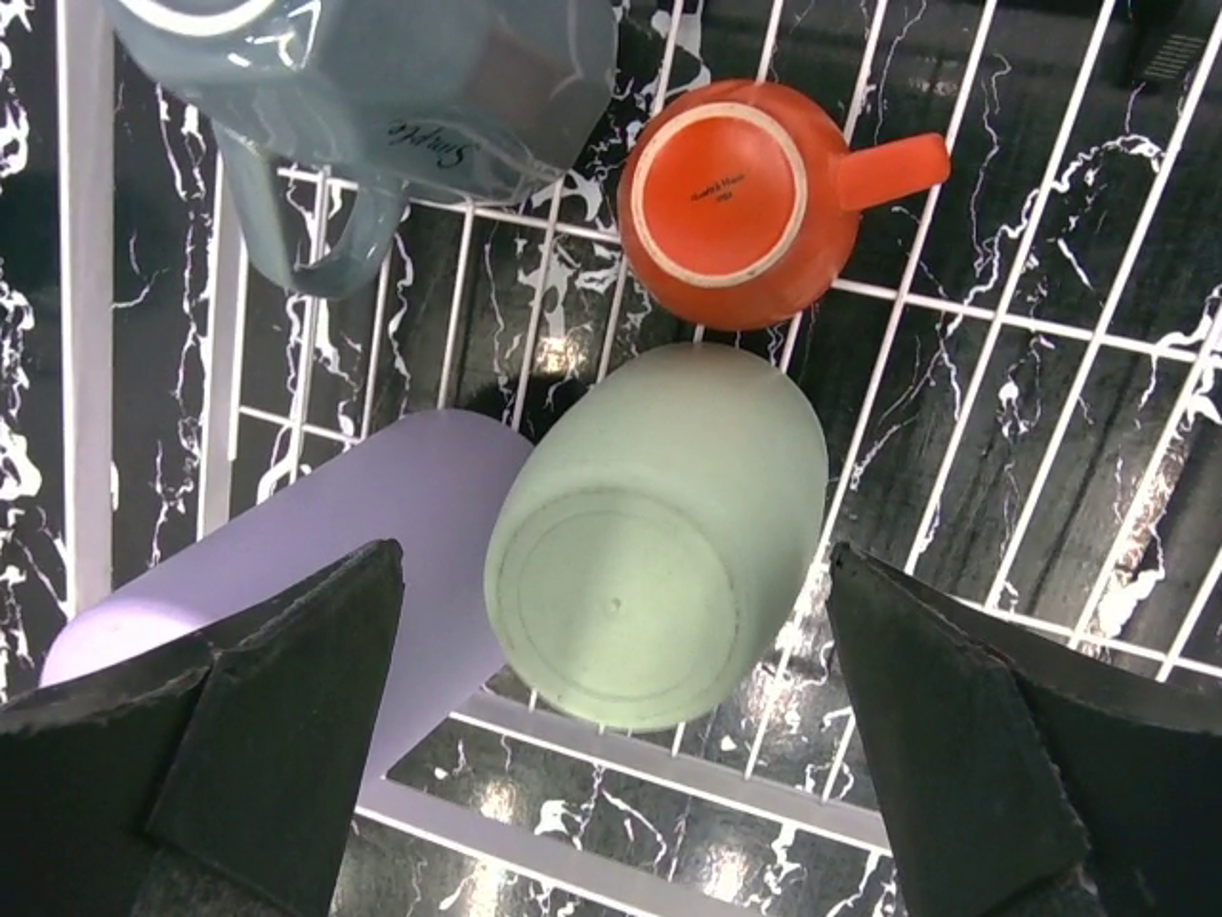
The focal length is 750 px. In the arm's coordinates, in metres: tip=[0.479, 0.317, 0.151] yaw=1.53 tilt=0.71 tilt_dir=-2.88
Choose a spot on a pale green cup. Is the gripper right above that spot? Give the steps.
Pale green cup: at (652, 553)
Where the gripper would land: (609, 564)
Offset right in the picture ≈ 0.012 m
Offset up in the picture ≈ 0.009 m
Picture right, in the arm's axes = (cos(yaw), sin(yaw)) = (cos(1.53), sin(1.53)) = (0.041, 0.999)
Picture up, in the arm's axes = (-sin(yaw), cos(yaw)) = (-0.999, 0.041)
Move = offset right * picture right + offset up * picture up = 0.012 * (0.041, 0.999) + 0.009 * (-0.999, 0.041) = (-0.008, 0.012) m
Goal = tip + move = (0.479, 0.317) + (-0.008, 0.012) = (0.471, 0.329) m
Length of the move = sqrt((-0.008)^2 + 0.012^2) = 0.014 m
Lined up (within 0.02 m)? 0.014 < 0.02, so yes
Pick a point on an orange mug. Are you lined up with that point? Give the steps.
Orange mug: at (745, 190)
Where the gripper would land: (609, 564)
Offset right in the picture ≈ 0.022 m
Offset up in the picture ≈ 0.075 m
Picture right, in the arm's axes = (cos(yaw), sin(yaw)) = (cos(1.53), sin(1.53)) = (0.041, 0.999)
Picture up, in the arm's axes = (-sin(yaw), cos(yaw)) = (-0.999, 0.041)
Move = offset right * picture right + offset up * picture up = 0.022 * (0.041, 0.999) + 0.075 * (-0.999, 0.041) = (-0.074, 0.025) m
Goal = tip + move = (0.479, 0.317) + (-0.074, 0.025) = (0.405, 0.342) m
Length of the move = sqrt((-0.074)^2 + 0.025^2) = 0.078 m
Lined up (within 0.02 m)? 0.078 >= 0.02, so no
